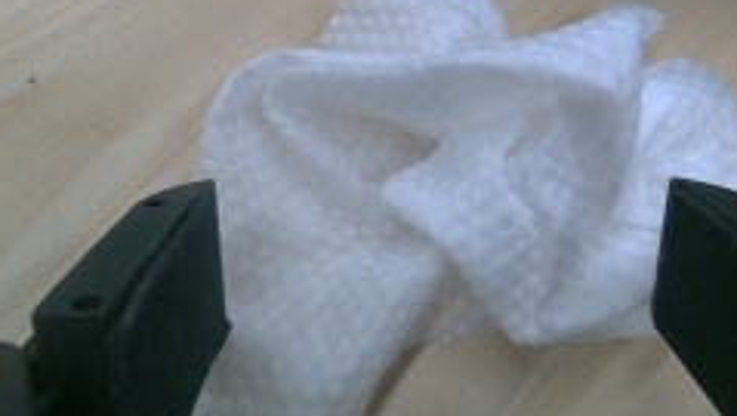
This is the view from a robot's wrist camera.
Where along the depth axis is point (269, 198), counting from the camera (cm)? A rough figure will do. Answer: ~11cm
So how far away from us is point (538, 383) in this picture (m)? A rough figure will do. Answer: ~0.12m
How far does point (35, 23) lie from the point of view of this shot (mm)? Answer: ~142mm
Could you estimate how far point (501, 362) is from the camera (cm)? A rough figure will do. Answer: ~12cm
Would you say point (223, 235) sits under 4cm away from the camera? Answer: no
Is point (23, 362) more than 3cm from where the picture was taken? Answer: yes
